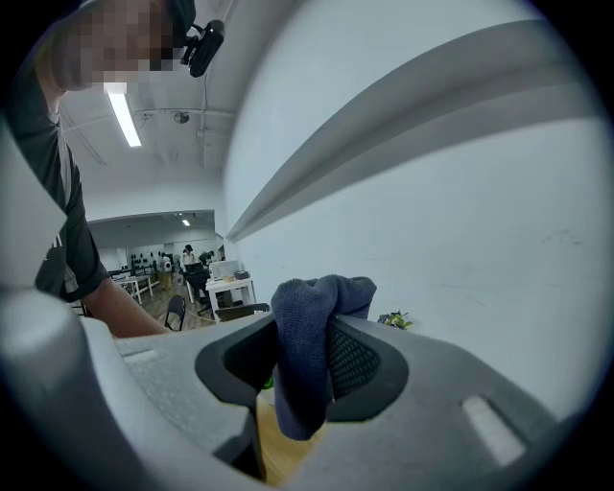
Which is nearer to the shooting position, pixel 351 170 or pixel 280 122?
pixel 351 170

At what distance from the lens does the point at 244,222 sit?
1.54m

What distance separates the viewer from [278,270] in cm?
110.7

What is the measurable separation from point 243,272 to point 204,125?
2.25 meters

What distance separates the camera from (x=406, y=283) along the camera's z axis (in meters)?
0.38

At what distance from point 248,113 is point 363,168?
4.038 feet

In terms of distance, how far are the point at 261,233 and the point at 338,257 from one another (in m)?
0.92

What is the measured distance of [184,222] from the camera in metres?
3.99

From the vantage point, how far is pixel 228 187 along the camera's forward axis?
5.969ft

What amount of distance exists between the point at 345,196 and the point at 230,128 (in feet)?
7.69

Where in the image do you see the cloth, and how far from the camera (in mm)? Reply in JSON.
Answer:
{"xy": [313, 316], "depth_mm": 84}

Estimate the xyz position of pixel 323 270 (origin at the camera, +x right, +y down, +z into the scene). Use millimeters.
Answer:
(93, 135, 689)

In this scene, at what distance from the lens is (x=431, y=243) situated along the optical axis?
1.039ft

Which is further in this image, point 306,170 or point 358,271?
point 306,170

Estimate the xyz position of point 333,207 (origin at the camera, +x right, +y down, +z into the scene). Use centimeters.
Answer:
(12.1, -14.8, 59.2)

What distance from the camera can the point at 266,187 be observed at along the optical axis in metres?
0.77

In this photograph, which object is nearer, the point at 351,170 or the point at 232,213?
the point at 351,170

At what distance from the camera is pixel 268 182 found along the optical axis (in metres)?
0.71
